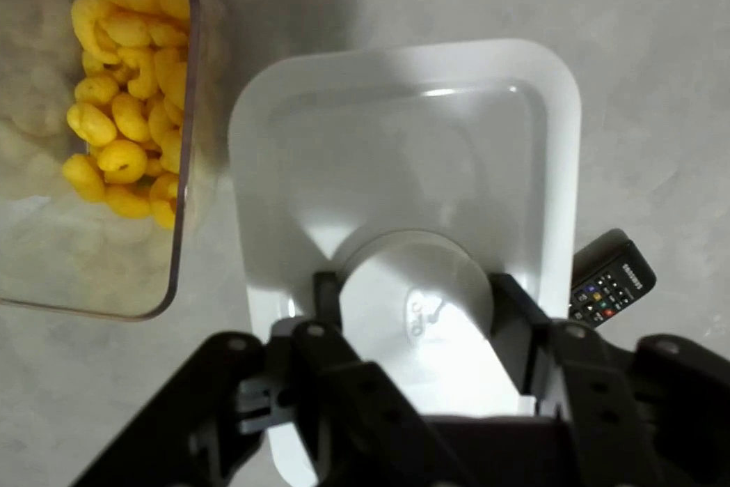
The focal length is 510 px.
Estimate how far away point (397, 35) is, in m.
0.334
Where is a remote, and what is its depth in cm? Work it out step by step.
Location: (612, 276)
Edge pixels: (580, 250), (622, 310)
Apparent size = sqrt((622 - 580)**2 + (310 - 250)**2) = 73 px
Physical size ~ 5.4 cm
Depth = focal length * physical size / apparent size = 510 * 5.4 / 73 = 37.7 cm
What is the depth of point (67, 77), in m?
0.339
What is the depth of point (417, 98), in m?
0.159
